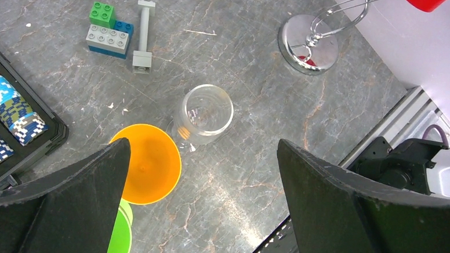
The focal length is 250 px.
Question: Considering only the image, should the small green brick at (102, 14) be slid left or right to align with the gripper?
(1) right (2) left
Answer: 1

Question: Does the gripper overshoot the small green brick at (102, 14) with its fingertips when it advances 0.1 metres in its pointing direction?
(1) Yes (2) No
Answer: 2

